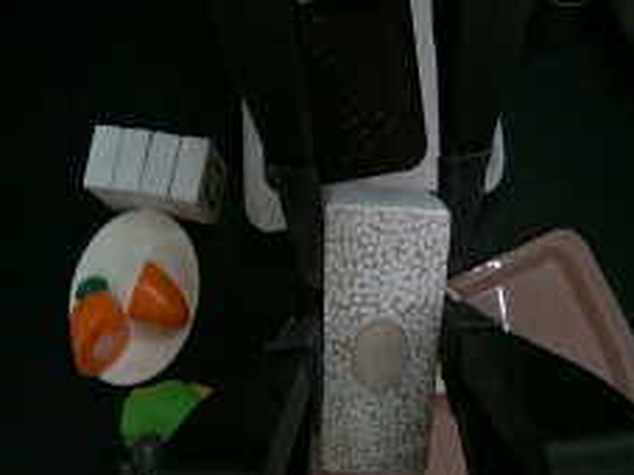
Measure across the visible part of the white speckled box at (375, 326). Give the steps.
Real size ≈ 3.2 cm
Endpoints: (326, 326), (438, 328)
Apparent size = √((438 − 326)² + (328 − 326)²) = 112 px
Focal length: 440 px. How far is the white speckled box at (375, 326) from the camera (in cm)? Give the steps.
Depth = focal length × real size ÷ apparent size = 440 × 3.2 ÷ 112 = 12.6 cm
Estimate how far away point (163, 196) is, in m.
0.334
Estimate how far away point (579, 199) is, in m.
0.344
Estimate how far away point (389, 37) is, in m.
0.364
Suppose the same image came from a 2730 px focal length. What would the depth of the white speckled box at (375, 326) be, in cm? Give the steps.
Depth = focal length × real size ÷ apparent size = 2730 × 3.2 ÷ 112 = 78.0 cm
